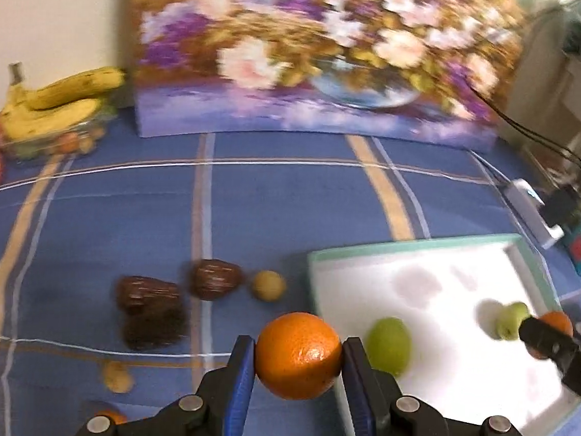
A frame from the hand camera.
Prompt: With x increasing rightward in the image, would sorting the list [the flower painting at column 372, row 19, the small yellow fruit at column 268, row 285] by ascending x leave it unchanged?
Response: No

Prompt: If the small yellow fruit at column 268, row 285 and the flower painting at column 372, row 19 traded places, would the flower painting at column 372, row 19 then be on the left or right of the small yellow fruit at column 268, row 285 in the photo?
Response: Left

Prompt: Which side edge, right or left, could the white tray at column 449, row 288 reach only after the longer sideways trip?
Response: Left

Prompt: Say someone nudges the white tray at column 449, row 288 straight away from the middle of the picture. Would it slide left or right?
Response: Right

